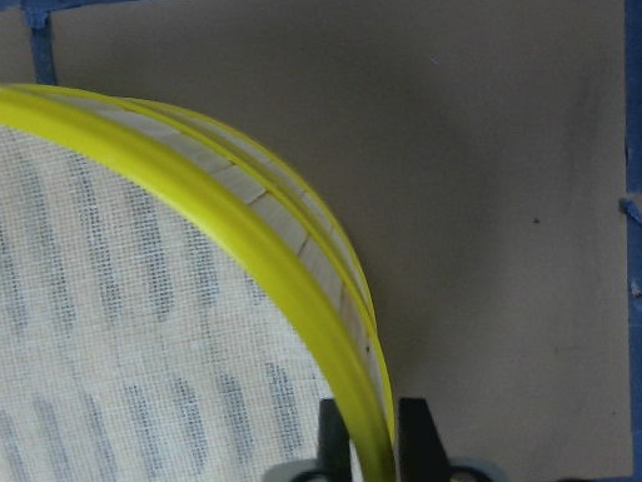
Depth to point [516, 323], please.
Approx. 25 cm
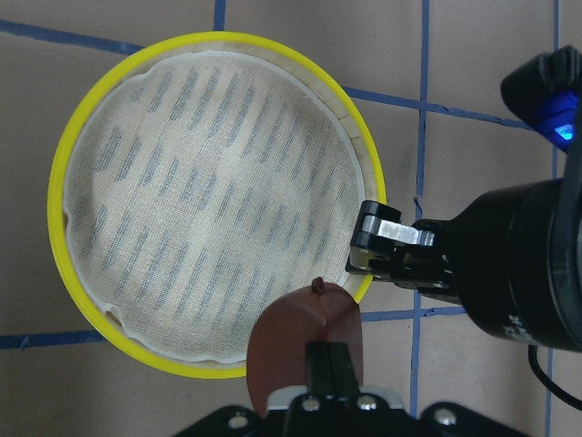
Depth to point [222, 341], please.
Approx. 29 cm
